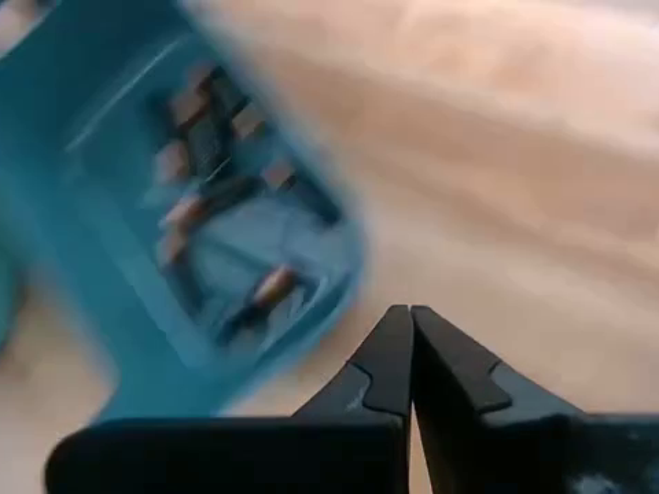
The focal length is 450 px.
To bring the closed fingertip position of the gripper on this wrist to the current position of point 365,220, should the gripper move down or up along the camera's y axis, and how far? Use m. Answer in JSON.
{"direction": "up", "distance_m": 0.033}

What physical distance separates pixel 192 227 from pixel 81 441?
0.235 metres

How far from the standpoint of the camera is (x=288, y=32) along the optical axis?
247 mm

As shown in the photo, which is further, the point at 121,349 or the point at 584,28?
the point at 121,349

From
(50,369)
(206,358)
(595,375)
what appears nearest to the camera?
(595,375)

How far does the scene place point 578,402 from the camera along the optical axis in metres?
0.201

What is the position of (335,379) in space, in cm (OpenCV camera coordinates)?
(0.1, 2.0, 6.8)

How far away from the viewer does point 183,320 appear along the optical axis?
26.1 centimetres

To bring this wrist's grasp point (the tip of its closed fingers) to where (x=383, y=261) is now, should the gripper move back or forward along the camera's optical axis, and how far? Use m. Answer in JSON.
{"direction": "forward", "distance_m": 0.122}

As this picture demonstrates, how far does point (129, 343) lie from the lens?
26.4 cm

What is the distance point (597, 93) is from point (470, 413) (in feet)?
0.663

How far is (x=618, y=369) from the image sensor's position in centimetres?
19.6

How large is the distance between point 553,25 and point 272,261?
7.31 inches

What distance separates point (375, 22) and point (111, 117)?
174 mm

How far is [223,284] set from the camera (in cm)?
25.4

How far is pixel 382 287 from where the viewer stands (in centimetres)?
22.9

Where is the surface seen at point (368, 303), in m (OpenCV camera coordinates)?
(0.021, 0.030, 0.231)

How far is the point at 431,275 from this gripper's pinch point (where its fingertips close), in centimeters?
11.9

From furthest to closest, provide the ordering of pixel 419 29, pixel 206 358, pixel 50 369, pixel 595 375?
pixel 50 369 > pixel 206 358 > pixel 419 29 > pixel 595 375

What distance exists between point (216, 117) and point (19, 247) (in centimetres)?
14.9

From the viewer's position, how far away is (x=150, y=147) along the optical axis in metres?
0.276

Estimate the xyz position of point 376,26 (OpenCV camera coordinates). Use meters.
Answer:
(0.025, -0.116, 0.233)

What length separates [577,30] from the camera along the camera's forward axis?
0.668ft

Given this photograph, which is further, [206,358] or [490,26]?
[206,358]

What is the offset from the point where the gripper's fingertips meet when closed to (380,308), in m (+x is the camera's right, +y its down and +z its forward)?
(0.006, 0.013, 0.122)

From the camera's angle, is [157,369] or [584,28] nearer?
[584,28]

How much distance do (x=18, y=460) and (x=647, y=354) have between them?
14.36 inches
